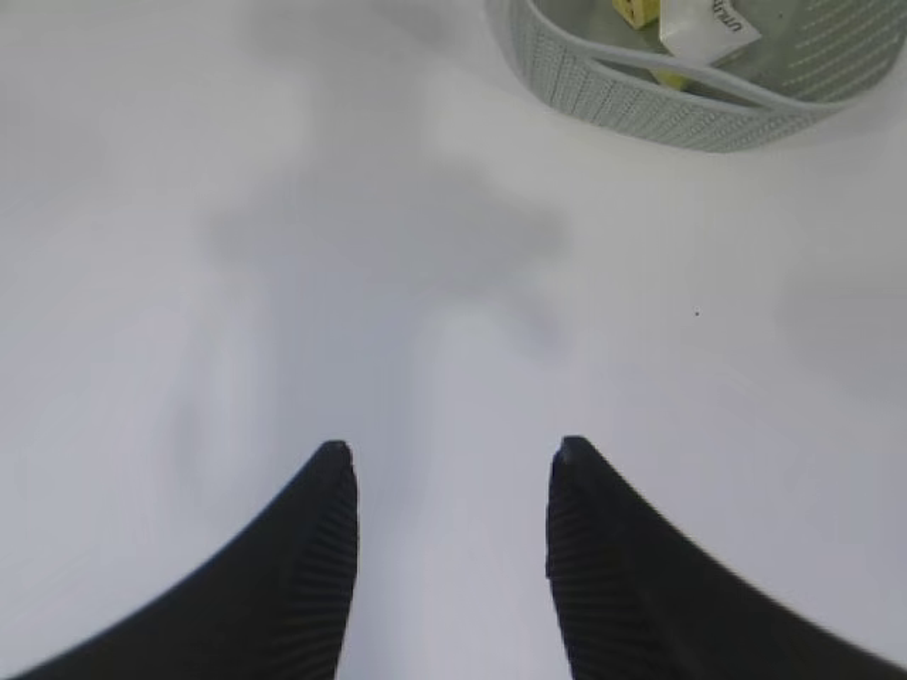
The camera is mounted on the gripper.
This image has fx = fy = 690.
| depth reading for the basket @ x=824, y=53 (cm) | 31 |
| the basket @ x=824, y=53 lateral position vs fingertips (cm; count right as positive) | 17 |
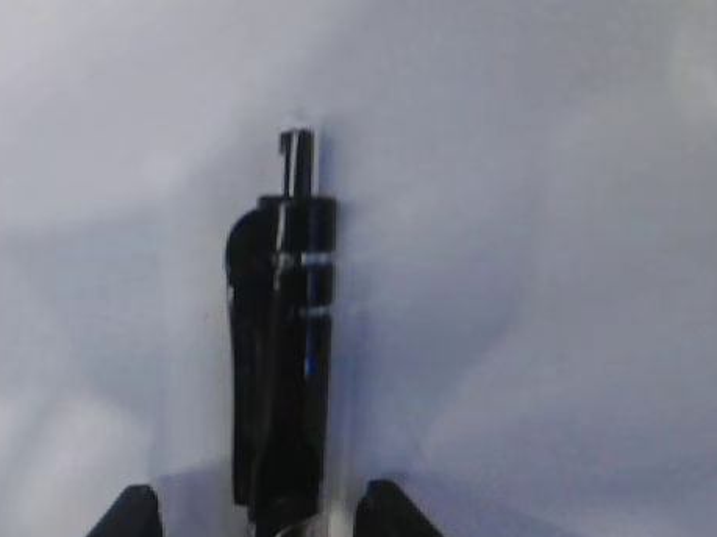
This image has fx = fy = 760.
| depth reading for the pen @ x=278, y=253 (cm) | 11 |
